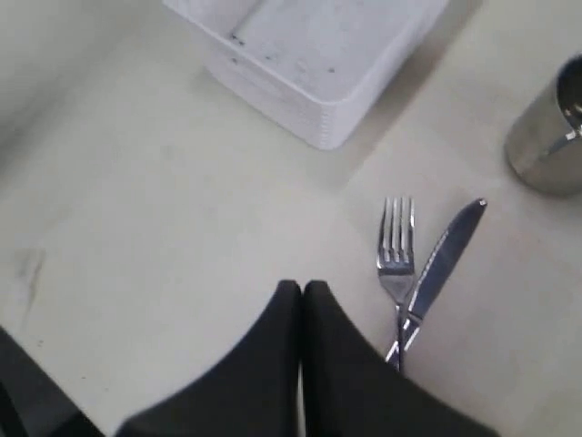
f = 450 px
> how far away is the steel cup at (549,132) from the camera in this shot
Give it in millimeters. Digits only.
283
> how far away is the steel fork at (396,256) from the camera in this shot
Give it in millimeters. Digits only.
325
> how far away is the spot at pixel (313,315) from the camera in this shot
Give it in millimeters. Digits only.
95
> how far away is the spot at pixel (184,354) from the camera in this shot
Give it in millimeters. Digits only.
313
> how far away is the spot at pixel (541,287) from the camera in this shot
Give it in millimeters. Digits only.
315
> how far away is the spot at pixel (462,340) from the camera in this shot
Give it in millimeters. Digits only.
307
